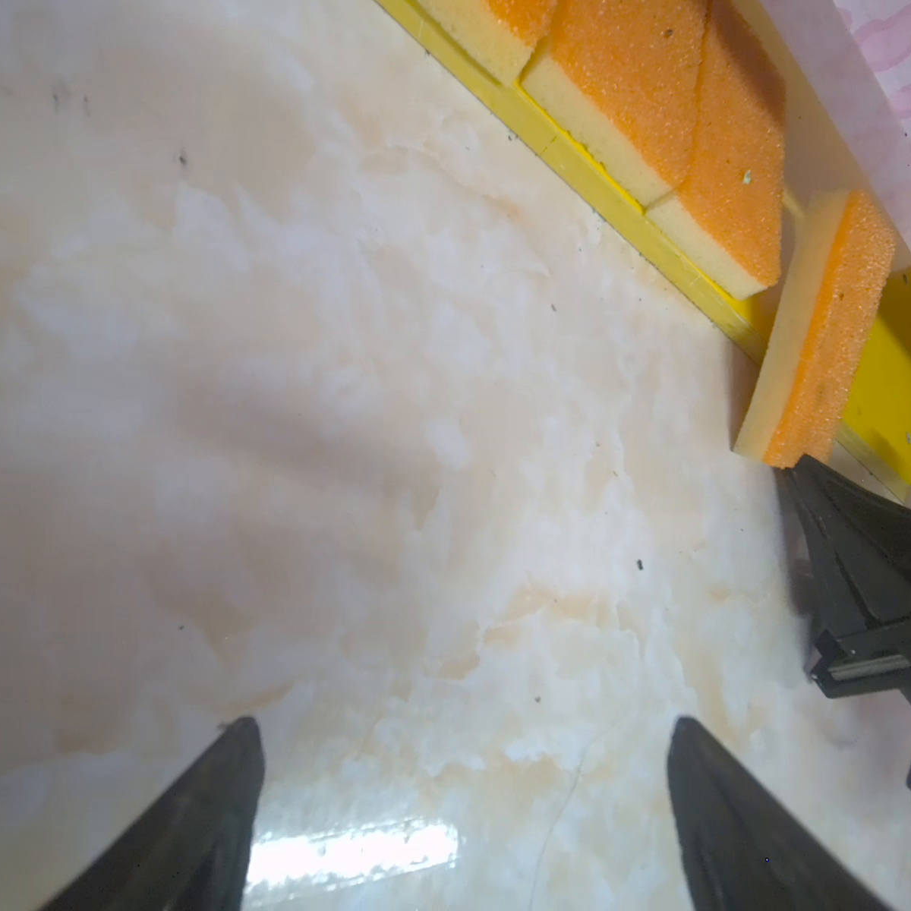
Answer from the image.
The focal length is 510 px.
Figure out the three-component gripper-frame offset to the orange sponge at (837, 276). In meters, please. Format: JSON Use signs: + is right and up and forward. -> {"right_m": 0.181, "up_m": 0.050, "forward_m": 0.186}
